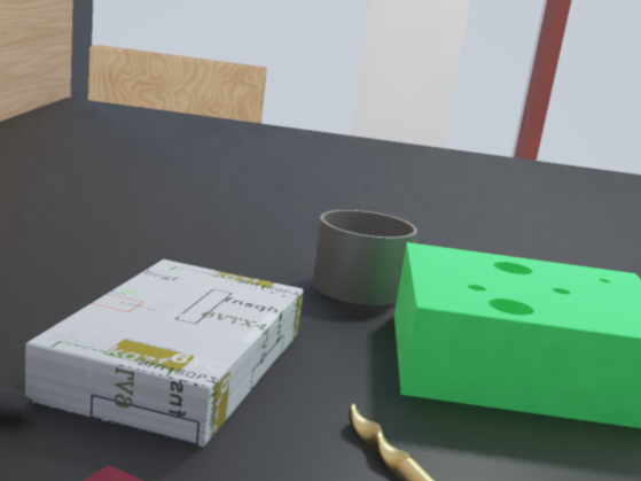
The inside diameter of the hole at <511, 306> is 2.2 centimeters.
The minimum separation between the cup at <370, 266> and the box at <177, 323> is 6.8 centimeters.
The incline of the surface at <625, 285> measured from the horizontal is 0 degrees.
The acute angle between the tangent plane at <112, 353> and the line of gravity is 90 degrees.
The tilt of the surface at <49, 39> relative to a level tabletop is 90 degrees.
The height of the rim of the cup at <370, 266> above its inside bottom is 4.0 centimeters.
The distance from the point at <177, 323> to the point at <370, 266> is 16.0 centimeters.
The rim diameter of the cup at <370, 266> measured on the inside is 5.7 centimeters.
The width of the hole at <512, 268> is 2.2 centimeters.
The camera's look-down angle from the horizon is 16 degrees.
